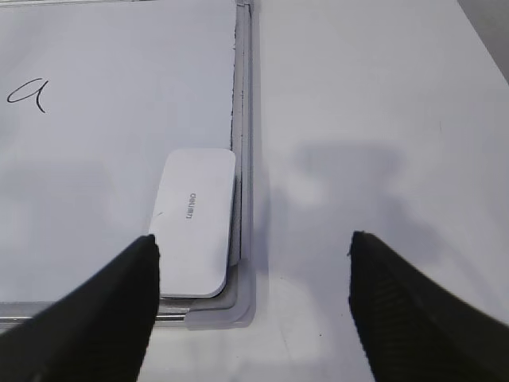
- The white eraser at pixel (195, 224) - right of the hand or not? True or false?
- False.
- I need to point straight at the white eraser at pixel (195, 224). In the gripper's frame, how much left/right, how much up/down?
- Left by 1.6 in, then down by 3.3 in.
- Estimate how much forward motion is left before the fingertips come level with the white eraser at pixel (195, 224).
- 6.3 in.
